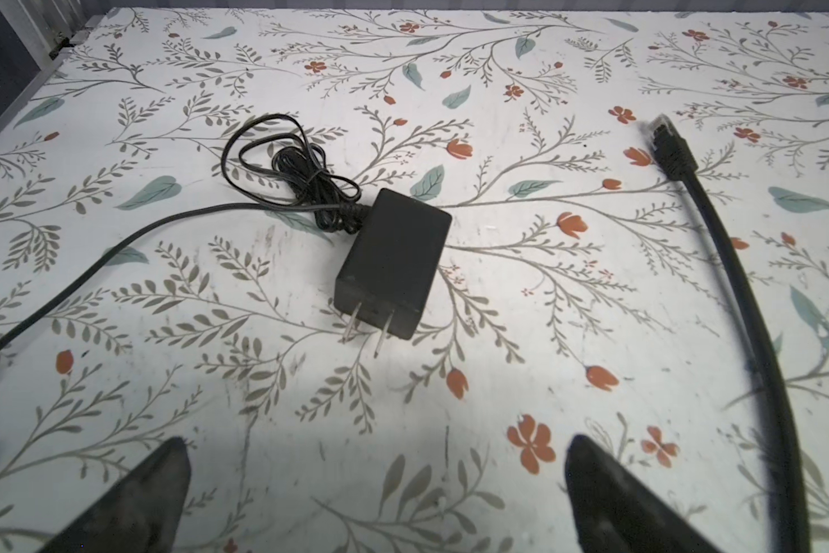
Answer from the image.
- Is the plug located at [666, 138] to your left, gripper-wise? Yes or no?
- no
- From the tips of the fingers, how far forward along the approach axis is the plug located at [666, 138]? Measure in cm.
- 15.7 cm
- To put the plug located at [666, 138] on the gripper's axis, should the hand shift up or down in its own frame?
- up
